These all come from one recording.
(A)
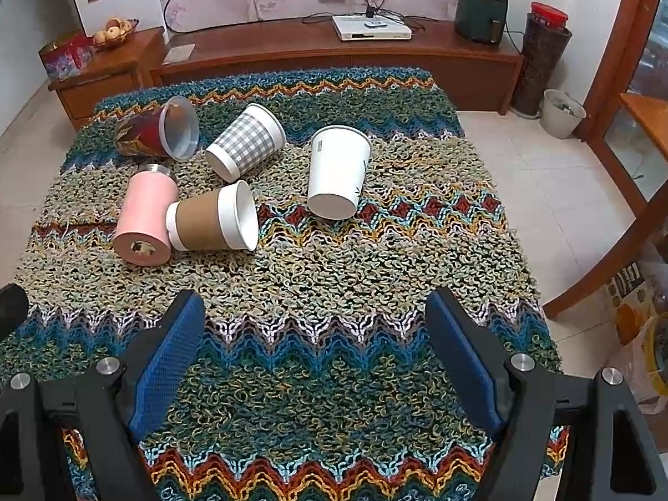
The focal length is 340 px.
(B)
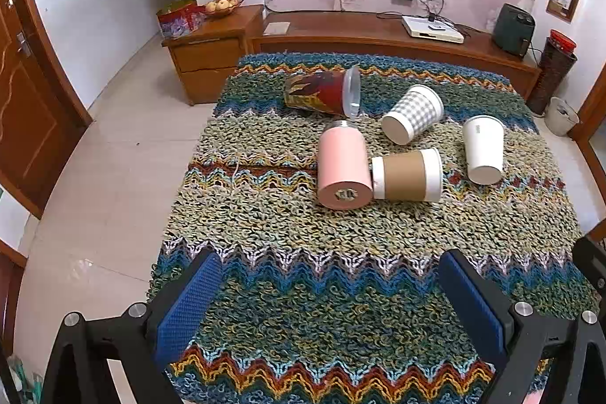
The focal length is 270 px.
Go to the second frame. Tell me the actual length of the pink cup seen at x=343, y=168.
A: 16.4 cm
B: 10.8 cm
B: 10.8 cm
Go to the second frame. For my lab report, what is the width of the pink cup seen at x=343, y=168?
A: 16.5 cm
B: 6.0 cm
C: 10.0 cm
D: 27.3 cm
B: 6.0 cm
